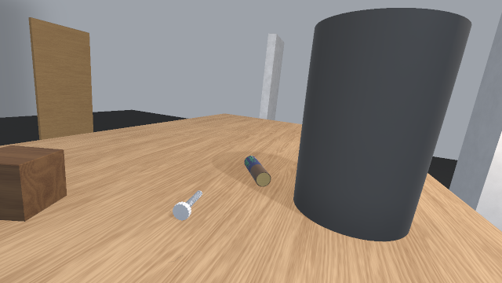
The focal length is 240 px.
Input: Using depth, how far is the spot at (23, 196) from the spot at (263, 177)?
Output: 20.3 centimeters
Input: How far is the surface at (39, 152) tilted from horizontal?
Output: 1 degree
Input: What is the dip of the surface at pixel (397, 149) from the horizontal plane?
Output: 89 degrees
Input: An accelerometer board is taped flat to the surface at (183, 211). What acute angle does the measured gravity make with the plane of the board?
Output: 1 degree
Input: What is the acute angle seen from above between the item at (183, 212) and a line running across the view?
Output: 79 degrees
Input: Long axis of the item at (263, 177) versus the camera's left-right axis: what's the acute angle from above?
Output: 77 degrees
